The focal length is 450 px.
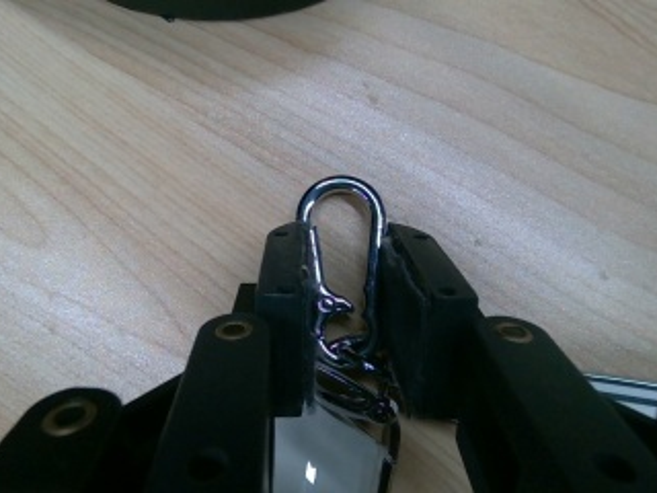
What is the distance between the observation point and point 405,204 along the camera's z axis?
11.5 centimetres

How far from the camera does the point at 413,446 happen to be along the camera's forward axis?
10.0cm

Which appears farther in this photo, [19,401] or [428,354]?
[19,401]

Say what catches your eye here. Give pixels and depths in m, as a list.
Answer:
- keychain clip [341, 241]: 0.103 m

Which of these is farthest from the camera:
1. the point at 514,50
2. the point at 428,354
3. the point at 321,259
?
the point at 514,50

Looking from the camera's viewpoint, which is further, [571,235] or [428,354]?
[571,235]

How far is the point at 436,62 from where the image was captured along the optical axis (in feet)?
0.40

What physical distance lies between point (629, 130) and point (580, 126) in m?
0.01

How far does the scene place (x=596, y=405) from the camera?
0.05 meters

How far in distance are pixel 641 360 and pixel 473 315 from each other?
7.1cm

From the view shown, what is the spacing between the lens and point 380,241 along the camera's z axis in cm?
10.2

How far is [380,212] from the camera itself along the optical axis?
111 millimetres

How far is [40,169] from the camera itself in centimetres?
11.1

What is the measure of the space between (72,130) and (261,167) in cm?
5.1

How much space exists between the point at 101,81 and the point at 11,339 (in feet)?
0.23

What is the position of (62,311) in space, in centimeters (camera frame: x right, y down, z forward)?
(-6.6, 1.6, 10.7)

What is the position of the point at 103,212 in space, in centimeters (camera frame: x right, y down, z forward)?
(-5.7, -0.9, 11.1)

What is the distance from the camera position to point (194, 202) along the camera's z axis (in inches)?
4.42
